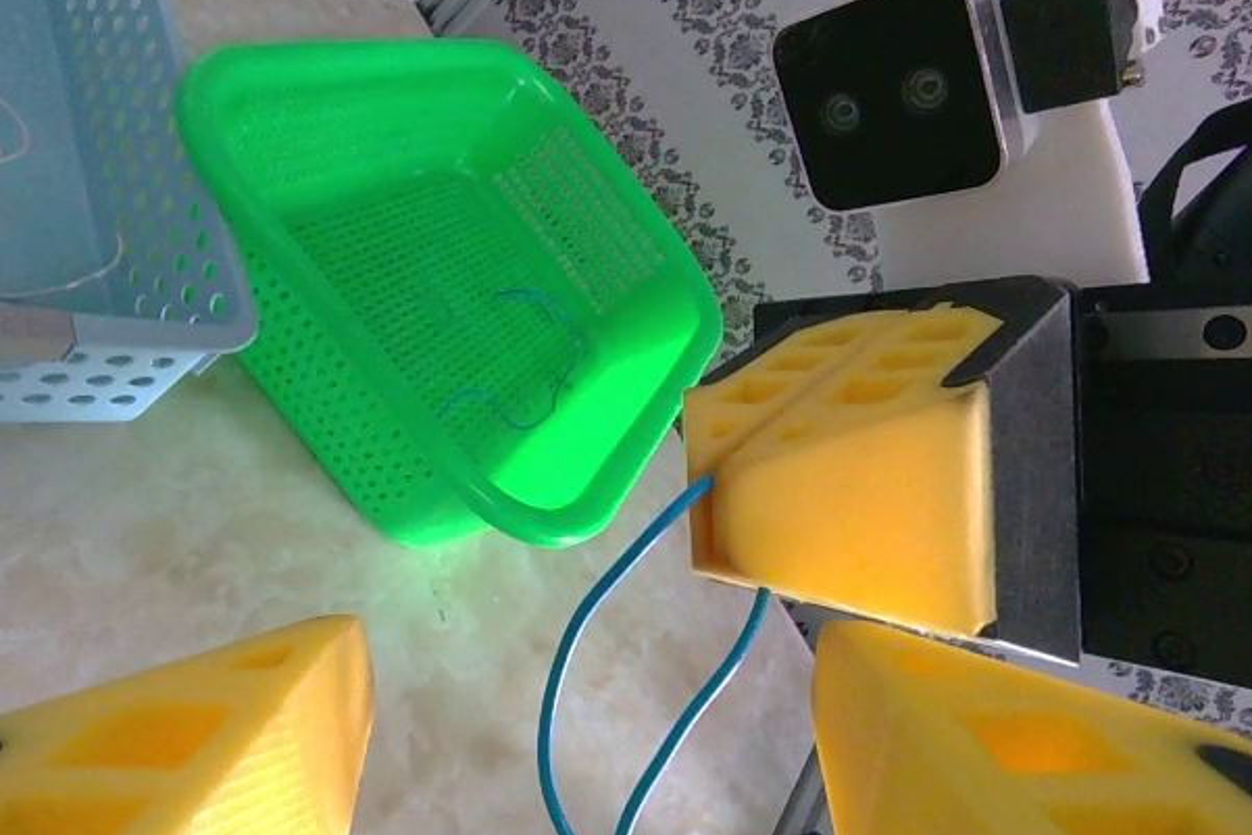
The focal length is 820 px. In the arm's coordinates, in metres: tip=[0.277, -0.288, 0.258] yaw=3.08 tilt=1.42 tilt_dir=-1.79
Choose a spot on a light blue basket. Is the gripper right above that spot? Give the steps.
Light blue basket: at (61, 167)
Going straight down, the gripper lands: below the picture
Gap right in the picture ~ -0.114 m
Gap up in the picture ~ 0.288 m
Picture right, in the arm's axes = (cos(yaw), sin(yaw)) = (cos(3.08), sin(3.08)) = (-0.998, 0.062)
Picture up, in the arm's axes = (-sin(yaw), cos(yaw)) = (-0.062, -0.998)
Move = gap right * picture right + gap up * picture up = -0.114 * (-0.998, 0.062) + 0.288 * (-0.062, -0.998) = (0.096, -0.294) m
Goal = tip + move = (0.277, -0.288) + (0.096, -0.294) = (0.373, -0.582) m
Distance to move = sqrt(0.096**2 + (-0.294)**2) = 0.309 m
Lined up (within 0.02 m)? 0.309 >= 0.02, so no
